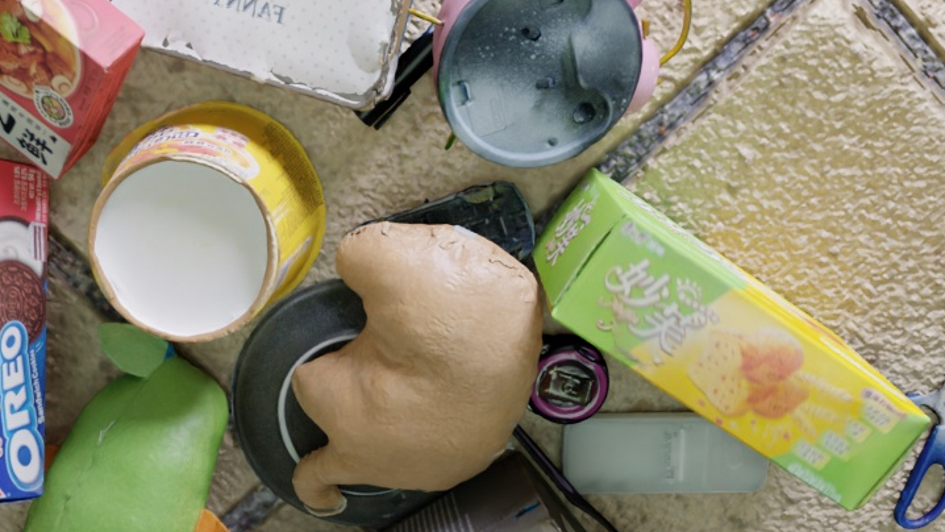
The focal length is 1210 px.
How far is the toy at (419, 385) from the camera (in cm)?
73.9
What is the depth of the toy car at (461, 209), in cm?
75.2
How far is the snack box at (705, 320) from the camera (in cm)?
70.5
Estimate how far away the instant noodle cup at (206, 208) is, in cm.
71.6
